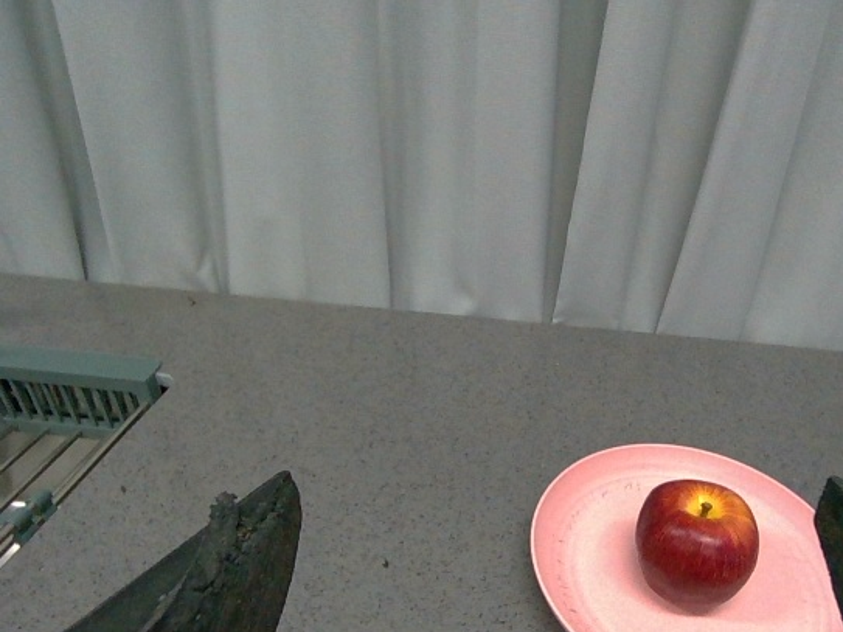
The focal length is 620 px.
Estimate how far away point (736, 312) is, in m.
0.733
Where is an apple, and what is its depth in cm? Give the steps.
Location: (694, 528)
Opposite edges: (697, 480), (697, 606)
Size in the image = 606 − 480 = 126 px
Real size ≈ 8.1 cm
Depth = focal length × real size / size in the image = 620 × 8.1 / 126 = 39.9 cm
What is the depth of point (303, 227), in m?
0.737
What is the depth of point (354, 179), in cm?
69.9
